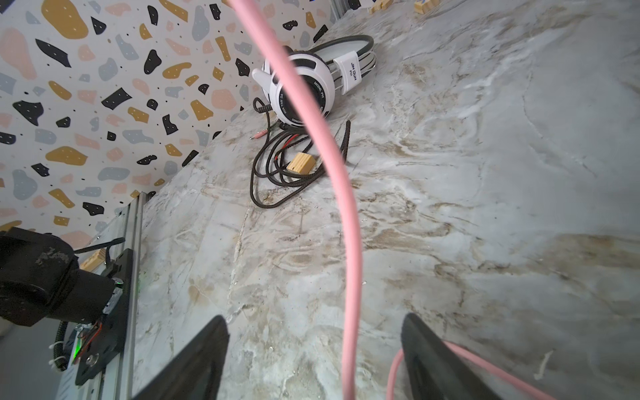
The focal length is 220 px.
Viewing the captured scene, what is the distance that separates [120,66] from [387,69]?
21.65 inches

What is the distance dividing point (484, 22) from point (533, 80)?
0.142 meters

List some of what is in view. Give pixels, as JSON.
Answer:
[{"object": "thin pink cable", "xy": [345, 194]}]

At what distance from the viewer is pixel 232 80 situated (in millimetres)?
596

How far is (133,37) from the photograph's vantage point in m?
0.472

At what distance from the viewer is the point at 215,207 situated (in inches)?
14.91

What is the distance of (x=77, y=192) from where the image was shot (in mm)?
530

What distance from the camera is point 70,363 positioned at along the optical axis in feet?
1.083

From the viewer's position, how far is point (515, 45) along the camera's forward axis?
0.259 m

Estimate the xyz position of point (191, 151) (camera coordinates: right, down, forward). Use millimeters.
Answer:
(-338, -121, 617)

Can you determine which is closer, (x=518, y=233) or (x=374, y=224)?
(x=518, y=233)

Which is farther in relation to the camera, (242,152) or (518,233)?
(242,152)

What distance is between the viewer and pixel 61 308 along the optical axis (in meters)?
0.297

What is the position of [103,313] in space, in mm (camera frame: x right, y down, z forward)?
(-315, 161, 333)

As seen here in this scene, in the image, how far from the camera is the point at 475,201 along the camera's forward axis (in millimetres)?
187

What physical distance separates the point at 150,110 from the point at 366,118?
0.523m

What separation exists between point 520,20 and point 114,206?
859mm

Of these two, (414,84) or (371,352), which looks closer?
(371,352)
